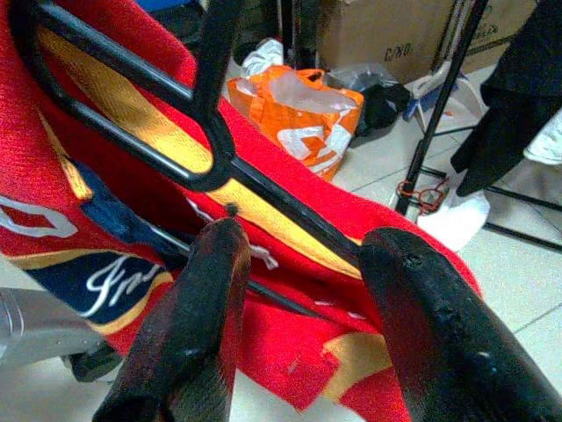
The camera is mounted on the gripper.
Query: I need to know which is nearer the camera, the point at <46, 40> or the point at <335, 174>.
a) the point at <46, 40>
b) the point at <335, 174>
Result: a) the point at <46, 40>
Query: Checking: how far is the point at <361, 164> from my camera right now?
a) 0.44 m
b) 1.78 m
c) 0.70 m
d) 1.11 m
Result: d) 1.11 m
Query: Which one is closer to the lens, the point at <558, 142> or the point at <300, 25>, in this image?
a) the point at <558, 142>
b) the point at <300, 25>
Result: a) the point at <558, 142>
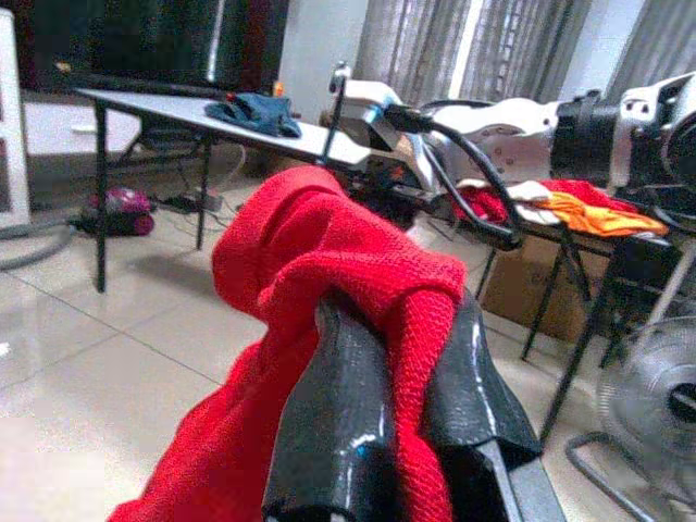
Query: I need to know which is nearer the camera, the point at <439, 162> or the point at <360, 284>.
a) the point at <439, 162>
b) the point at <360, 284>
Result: b) the point at <360, 284>
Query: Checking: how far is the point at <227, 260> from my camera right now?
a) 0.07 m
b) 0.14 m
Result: b) 0.14 m
